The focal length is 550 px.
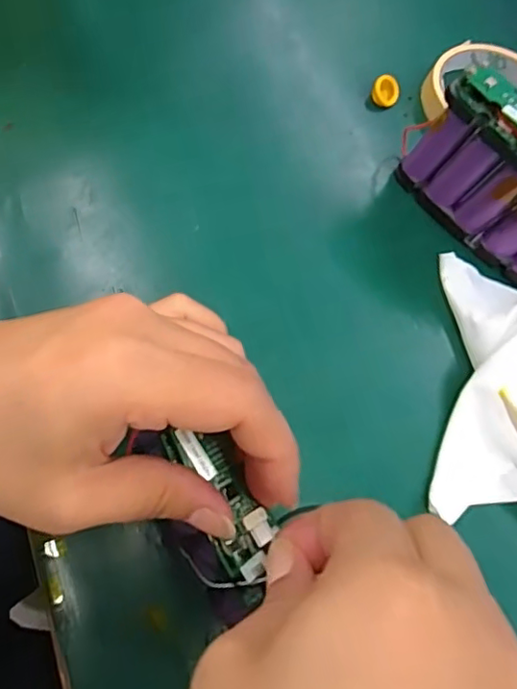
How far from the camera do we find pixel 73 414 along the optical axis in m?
0.15

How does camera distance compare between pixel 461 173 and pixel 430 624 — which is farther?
pixel 461 173

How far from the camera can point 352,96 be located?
39.3cm

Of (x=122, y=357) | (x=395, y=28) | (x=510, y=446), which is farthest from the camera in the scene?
(x=395, y=28)

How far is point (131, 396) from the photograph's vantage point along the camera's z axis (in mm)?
153

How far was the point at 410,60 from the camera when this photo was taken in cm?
40.3

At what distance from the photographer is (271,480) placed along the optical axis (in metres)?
0.18

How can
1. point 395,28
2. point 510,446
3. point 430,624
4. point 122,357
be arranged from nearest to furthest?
1. point 430,624
2. point 122,357
3. point 510,446
4. point 395,28

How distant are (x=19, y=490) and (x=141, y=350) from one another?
0.177ft

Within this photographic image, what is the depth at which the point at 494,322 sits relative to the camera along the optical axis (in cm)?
33.5

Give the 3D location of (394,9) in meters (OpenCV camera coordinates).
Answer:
(0.111, -0.276, 0.429)

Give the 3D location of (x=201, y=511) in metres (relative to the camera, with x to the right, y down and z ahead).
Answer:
(-0.021, 0.051, 0.192)

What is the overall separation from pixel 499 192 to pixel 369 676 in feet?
0.90

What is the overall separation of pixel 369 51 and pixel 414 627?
40.1cm

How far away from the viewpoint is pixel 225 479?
20.7cm

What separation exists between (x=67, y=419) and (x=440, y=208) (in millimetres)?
290

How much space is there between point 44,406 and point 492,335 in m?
0.26

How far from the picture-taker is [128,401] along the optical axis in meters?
0.15

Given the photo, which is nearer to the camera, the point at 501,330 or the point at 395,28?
the point at 501,330

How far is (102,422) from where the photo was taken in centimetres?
15.5

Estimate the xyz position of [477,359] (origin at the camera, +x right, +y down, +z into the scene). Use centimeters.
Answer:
(11.4, 0.3, 33.1)

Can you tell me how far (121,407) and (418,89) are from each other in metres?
0.36

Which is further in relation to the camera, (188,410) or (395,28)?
(395,28)
